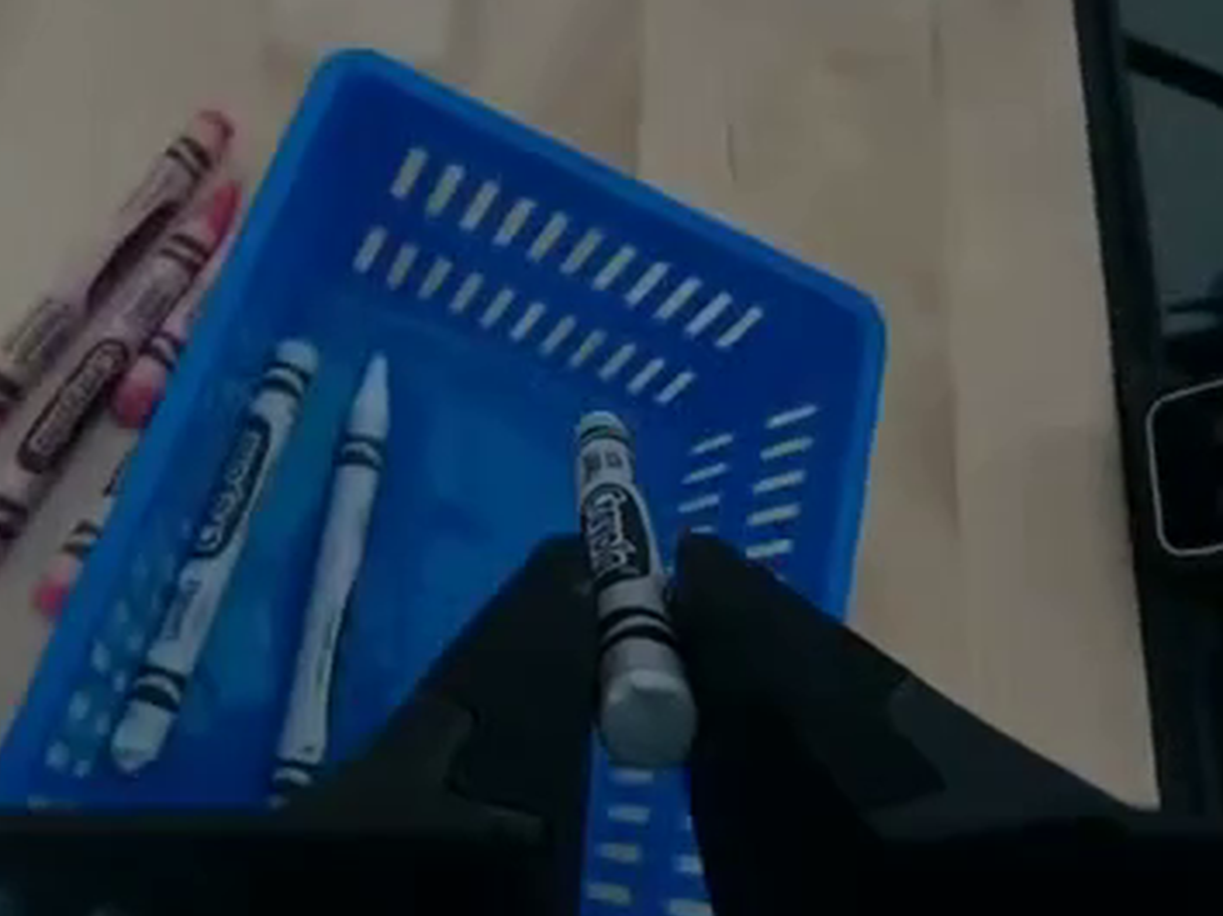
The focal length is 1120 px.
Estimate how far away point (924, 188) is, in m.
0.31
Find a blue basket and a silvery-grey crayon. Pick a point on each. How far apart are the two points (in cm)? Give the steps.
Blue basket: pixel (450, 247), depth ≈ 21.7 cm
Silvery-grey crayon: pixel (267, 419), depth ≈ 21.1 cm
Gap across the image ≈ 4.8 cm
Depth gap = 21.7 - 21.1 = 0.6 cm
Straight-line distance = √(gap across the image² + depth gap²) = √(4.8² + 0.6²) = 4.8 cm
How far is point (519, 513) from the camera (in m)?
0.23
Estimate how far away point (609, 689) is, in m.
0.08
